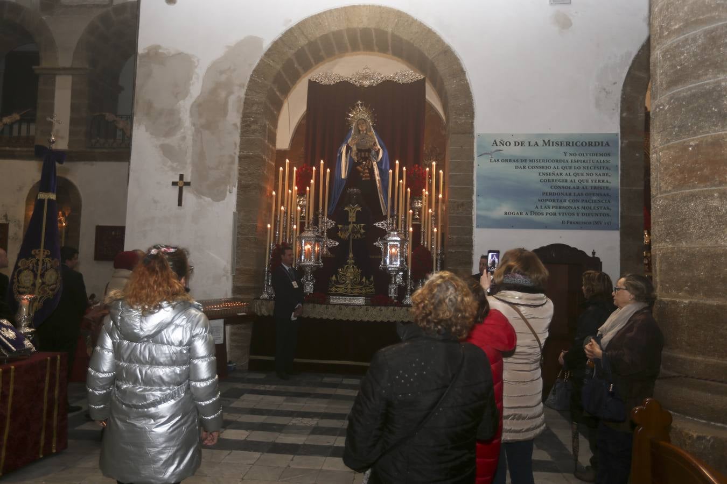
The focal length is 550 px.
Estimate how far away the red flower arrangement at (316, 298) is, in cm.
668.4
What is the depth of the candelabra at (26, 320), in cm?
369.1
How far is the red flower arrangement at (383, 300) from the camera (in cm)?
653.1
